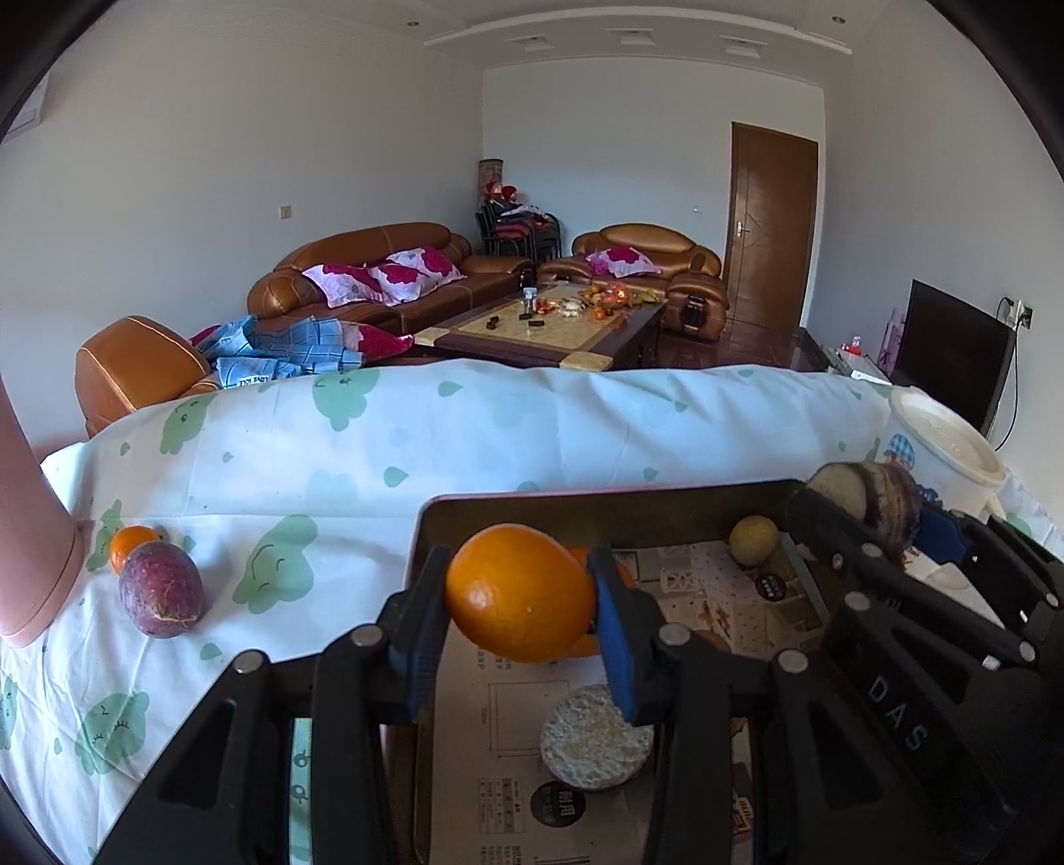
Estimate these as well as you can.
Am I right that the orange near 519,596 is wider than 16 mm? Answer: yes
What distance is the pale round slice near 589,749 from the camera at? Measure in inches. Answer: It's roughly 3.8 in from the lens.
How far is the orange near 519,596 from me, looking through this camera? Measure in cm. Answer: The camera is 9.0 cm from the orange near 519,596.
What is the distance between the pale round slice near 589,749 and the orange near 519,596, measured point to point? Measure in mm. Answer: Close to 58 mm.
